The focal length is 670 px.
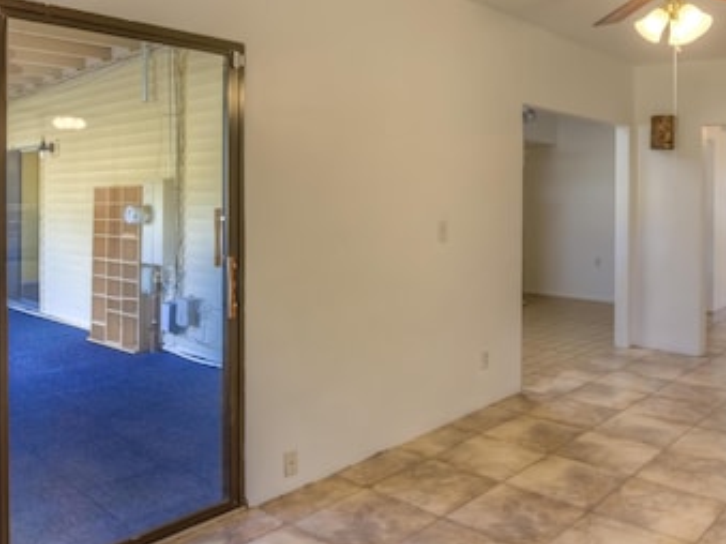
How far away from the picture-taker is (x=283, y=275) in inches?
129

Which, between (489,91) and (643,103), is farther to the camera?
(643,103)

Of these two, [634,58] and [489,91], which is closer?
[489,91]

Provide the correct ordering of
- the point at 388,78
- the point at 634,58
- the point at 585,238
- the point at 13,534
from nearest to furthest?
the point at 13,534 < the point at 388,78 < the point at 634,58 < the point at 585,238

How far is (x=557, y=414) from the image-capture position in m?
4.44

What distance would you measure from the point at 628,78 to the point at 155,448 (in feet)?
16.2

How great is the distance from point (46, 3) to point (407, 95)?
1929 millimetres

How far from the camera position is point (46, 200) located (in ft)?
9.69

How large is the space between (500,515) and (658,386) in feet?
8.16

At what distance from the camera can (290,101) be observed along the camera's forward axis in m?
3.22

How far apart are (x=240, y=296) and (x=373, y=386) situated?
1.05 m

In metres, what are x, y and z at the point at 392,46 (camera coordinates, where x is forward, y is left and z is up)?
(3.67, -0.18, 1.28)

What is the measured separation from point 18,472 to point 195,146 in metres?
1.54

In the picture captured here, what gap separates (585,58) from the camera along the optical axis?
5211mm

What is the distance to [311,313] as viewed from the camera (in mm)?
3428

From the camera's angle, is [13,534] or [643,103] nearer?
[13,534]

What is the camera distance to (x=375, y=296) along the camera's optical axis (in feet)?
12.3

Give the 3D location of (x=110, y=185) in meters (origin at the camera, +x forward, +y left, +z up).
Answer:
(3.43, 1.23, 0.44)

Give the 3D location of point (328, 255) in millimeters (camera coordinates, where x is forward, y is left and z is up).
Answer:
(3466, 161, 91)

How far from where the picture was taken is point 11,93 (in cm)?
250

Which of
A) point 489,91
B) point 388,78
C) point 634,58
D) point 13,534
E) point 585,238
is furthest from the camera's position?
point 585,238

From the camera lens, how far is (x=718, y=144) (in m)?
8.01

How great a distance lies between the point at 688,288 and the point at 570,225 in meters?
3.42
